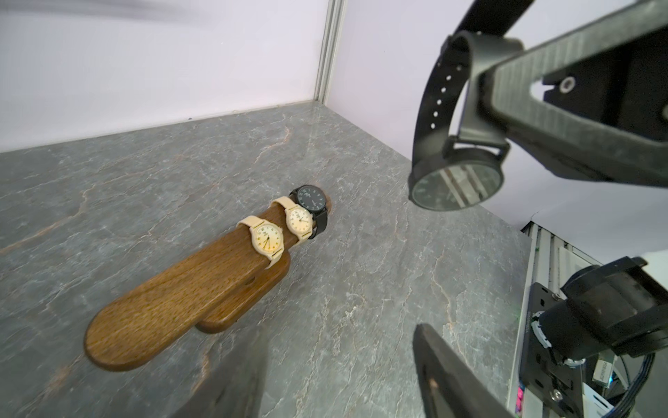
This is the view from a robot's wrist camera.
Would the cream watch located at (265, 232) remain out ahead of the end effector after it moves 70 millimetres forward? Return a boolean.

True

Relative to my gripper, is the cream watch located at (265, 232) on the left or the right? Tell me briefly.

Pretty sure it's left.

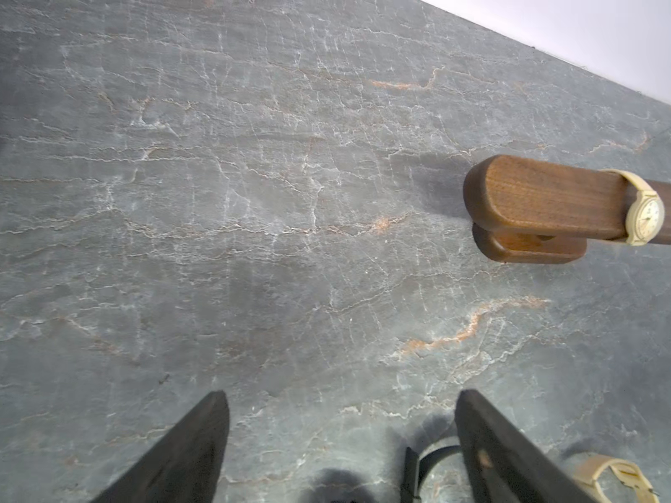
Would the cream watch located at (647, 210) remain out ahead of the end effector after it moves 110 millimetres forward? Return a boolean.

True

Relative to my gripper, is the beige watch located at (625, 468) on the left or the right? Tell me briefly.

Pretty sure it's right.

